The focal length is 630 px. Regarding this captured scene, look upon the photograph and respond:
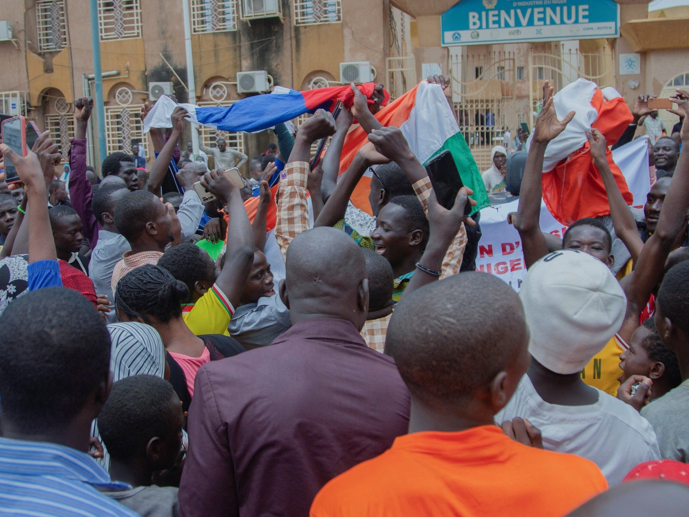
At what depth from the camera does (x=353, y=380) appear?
66.6 inches

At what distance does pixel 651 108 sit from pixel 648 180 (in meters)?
0.78

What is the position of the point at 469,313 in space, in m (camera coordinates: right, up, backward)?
(0.27, -0.12, -1.36)

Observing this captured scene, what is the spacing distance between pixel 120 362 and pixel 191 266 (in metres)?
0.95

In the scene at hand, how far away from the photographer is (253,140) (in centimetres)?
1670

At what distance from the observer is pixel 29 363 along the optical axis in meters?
1.37

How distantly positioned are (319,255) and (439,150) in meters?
2.43

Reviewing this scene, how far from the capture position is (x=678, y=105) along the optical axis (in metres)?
3.72

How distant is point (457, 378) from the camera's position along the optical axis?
4.44 ft

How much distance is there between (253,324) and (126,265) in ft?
2.86

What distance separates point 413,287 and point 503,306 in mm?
1015

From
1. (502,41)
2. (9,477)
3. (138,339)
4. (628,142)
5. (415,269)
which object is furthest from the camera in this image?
(502,41)

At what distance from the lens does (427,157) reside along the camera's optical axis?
4.11 meters

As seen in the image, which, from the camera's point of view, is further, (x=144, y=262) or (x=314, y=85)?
(x=314, y=85)

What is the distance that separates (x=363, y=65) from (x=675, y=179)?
12621mm

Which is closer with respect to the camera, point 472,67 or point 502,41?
point 502,41

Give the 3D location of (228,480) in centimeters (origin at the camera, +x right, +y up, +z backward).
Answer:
(-31, -59, -165)

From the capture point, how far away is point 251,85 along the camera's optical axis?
16.2 m

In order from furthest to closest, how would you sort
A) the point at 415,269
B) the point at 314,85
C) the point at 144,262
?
1. the point at 314,85
2. the point at 144,262
3. the point at 415,269

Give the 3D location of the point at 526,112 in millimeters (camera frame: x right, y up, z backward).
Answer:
(4975, 4007, -17156)

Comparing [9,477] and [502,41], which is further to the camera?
[502,41]

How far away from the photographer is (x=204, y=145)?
16469 mm

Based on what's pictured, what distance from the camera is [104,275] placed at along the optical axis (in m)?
3.86
